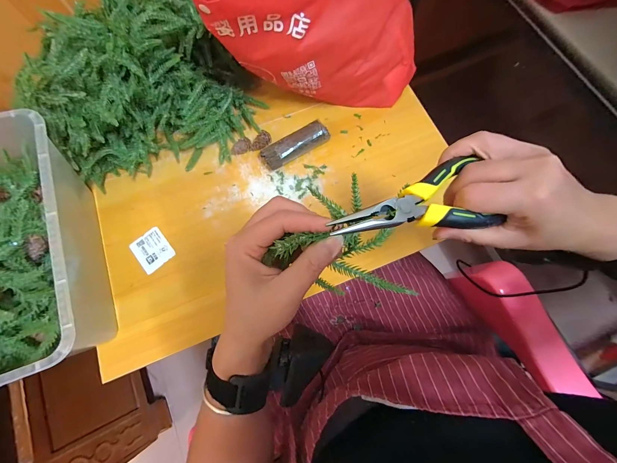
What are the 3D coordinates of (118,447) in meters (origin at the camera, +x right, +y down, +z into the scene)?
(-0.412, 0.467, 0.593)

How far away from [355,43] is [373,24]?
0.038 m

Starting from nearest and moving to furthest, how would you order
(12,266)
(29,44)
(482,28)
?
(12,266) < (29,44) < (482,28)

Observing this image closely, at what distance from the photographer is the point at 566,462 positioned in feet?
0.542

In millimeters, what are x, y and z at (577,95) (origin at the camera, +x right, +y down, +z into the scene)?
(437, -220, 445)

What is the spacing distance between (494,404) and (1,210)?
58.1cm

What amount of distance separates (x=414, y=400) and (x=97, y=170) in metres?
0.529

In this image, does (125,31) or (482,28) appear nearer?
(125,31)

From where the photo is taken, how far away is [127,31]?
1.236 ft

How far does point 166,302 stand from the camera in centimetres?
39.4

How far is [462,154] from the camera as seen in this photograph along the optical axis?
0.220 m

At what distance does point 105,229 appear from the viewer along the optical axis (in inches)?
16.78

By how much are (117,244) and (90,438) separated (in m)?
0.437

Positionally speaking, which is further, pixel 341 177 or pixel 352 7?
pixel 341 177

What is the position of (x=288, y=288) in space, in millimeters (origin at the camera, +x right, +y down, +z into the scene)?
(-13, 38, 182)

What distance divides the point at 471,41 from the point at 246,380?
2.664ft

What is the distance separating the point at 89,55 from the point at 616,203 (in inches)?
24.32

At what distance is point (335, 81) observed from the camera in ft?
1.425

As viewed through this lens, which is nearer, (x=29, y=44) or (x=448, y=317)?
(x=448, y=317)

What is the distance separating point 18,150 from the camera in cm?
35.2

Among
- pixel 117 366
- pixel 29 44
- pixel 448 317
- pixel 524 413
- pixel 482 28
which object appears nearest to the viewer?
pixel 524 413

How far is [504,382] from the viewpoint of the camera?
227mm

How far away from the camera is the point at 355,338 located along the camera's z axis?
427 millimetres
